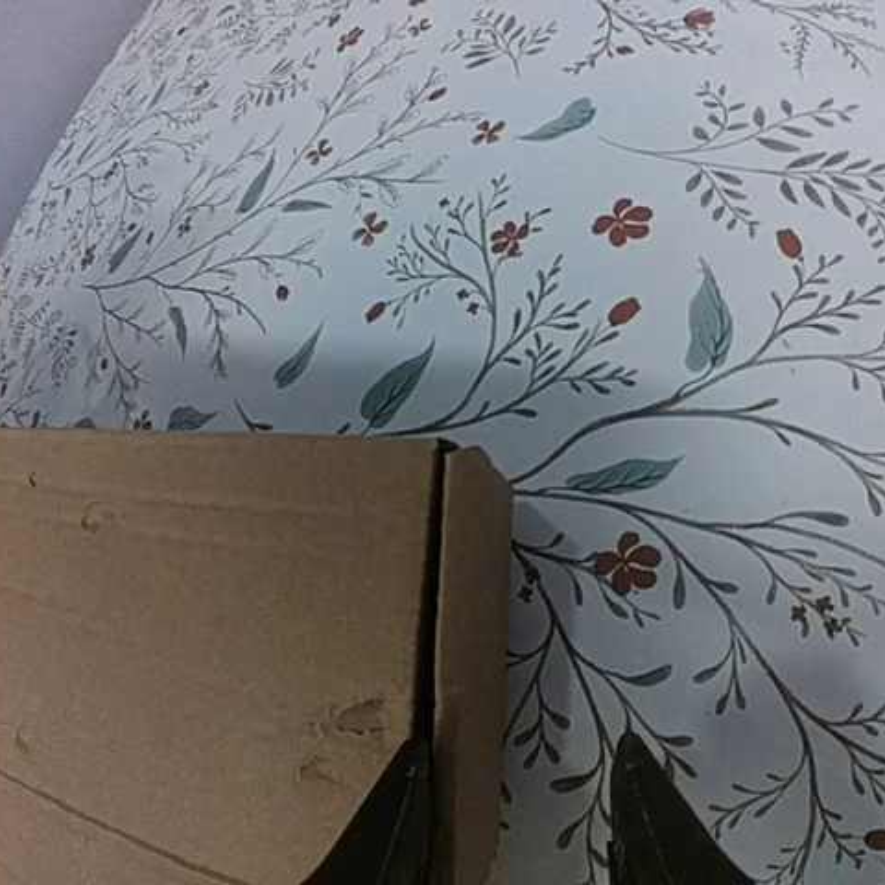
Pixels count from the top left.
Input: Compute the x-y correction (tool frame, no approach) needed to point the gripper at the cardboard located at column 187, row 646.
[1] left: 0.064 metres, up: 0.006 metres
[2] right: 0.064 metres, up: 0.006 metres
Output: 1
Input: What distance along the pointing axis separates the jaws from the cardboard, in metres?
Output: 0.017 metres
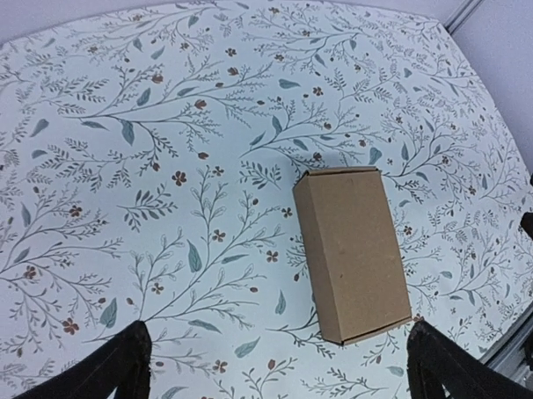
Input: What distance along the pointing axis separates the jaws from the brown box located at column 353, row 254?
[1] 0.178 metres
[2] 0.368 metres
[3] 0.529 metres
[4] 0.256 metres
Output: 1
